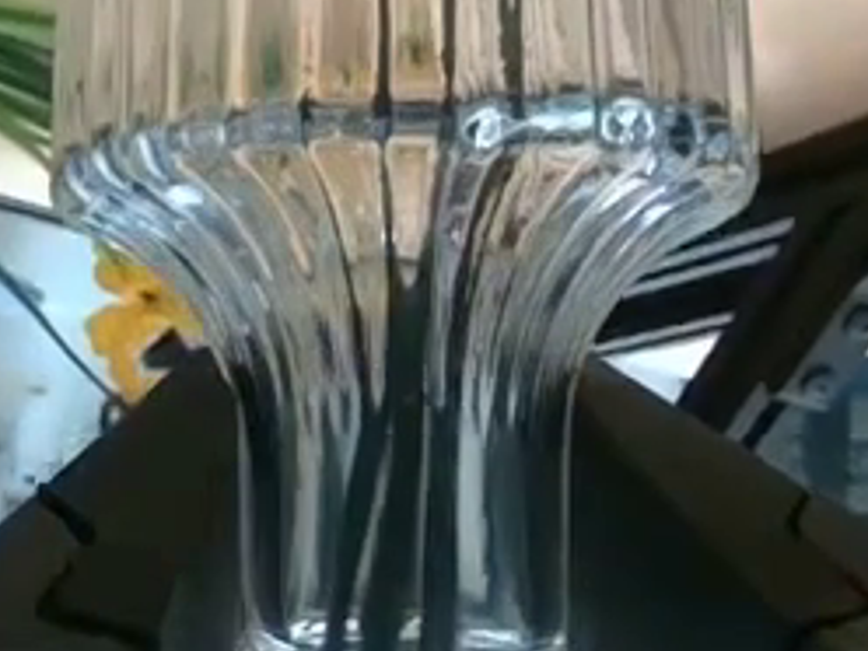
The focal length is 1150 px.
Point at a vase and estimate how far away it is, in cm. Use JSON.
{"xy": [404, 36], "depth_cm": 8.6}
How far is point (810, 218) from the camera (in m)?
0.294
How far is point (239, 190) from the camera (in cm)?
8.9
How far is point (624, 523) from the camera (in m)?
0.083
